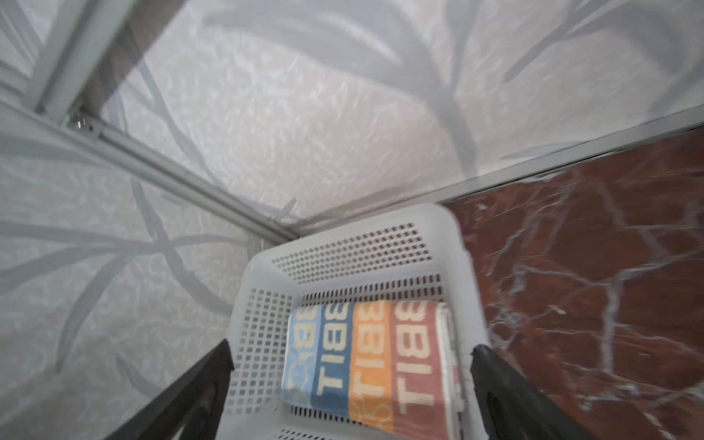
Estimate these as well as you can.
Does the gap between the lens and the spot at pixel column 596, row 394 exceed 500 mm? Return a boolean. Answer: false
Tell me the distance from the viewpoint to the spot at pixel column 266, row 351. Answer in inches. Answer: 15.8 in
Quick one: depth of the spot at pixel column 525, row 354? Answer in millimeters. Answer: 265 mm
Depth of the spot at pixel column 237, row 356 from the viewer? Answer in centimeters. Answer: 37.3 cm
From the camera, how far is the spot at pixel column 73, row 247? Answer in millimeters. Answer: 295 mm
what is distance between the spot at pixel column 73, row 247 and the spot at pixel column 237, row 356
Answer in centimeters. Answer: 24.2 cm
